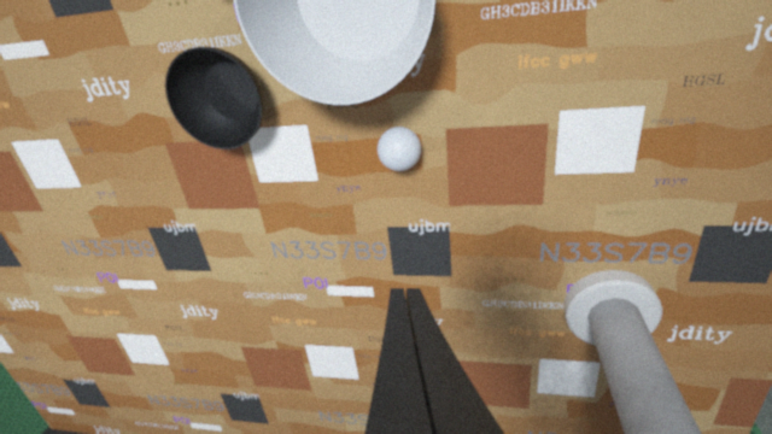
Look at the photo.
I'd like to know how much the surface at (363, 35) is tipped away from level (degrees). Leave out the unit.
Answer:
0
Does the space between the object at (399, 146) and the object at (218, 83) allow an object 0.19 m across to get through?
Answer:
nope
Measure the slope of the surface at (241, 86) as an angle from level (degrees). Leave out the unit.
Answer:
0
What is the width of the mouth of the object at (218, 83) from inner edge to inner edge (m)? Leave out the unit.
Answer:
0.09
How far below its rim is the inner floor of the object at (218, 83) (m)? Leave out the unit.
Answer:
0.03
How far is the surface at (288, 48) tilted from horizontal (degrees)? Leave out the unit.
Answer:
76
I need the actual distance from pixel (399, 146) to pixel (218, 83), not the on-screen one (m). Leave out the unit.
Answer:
0.19
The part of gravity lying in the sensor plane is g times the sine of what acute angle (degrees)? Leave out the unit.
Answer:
32
